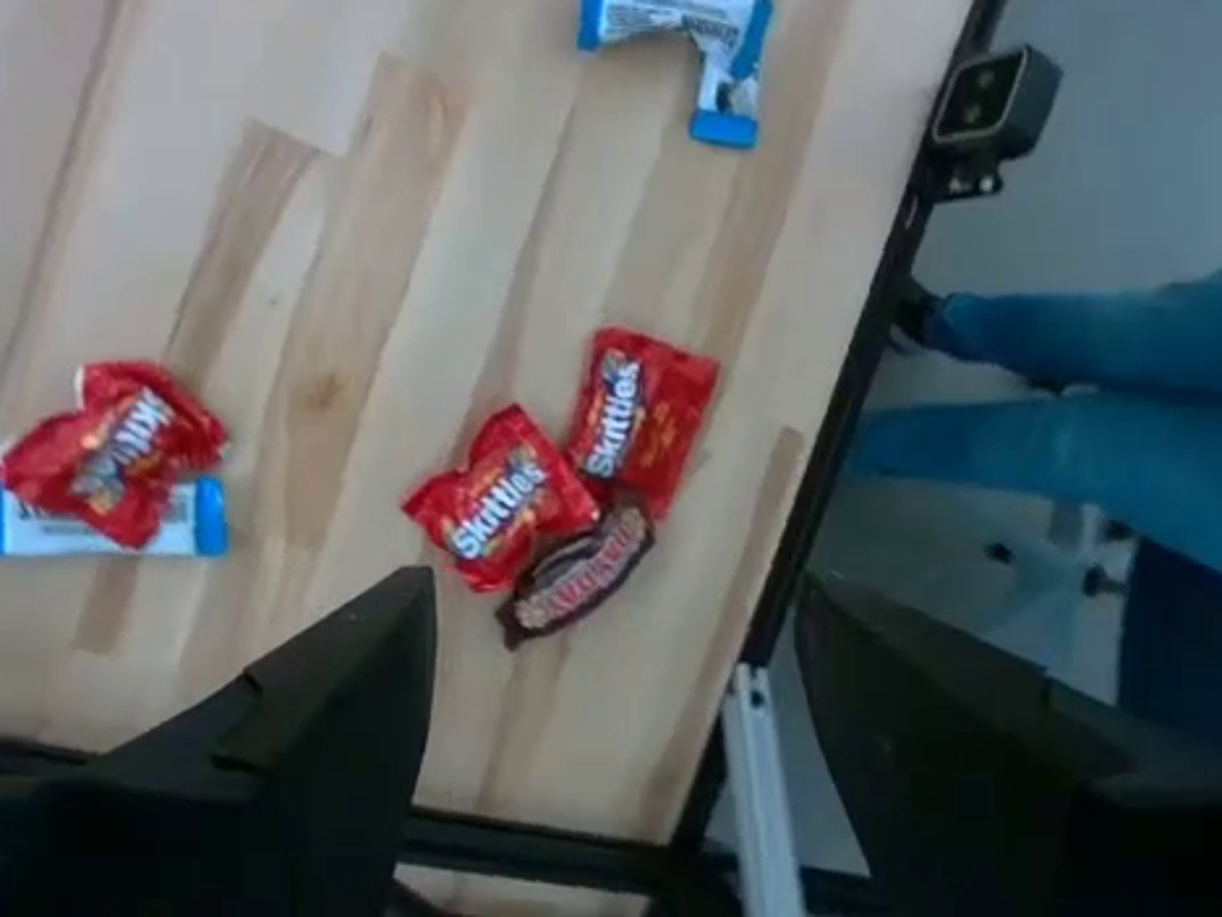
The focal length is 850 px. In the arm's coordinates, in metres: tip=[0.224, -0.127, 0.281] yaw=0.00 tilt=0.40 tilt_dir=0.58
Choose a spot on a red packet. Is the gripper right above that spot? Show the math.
Red packet: pixel (515, 500)
Where the gripper would land: (354, 418)
Gap right in the image ≈ 0.067 m
Gap up in the image ≈ -0.036 m
Image right, in the arm's axes = (cos(yaw), sin(yaw)) = (cos(0.00), sin(0.00)) = (1.000, 0.000)
Image up, in the arm's axes = (-sin(yaw), cos(yaw)) = (0.000, 1.000)
Move = gap right × image right + gap up × image up = 0.067 × (1.000, 0.000) + (-0.036) × (0.000, 1.000) = (0.067, -0.036) m
New position = tip + move = (0.224, -0.127) + (0.067, -0.036) = (0.291, -0.163) m
Length of the move = √(0.067² + (-0.036)²) = 0.076 m
Lined up (within 0.02 m)? 0.076 ≥ 0.02, so no
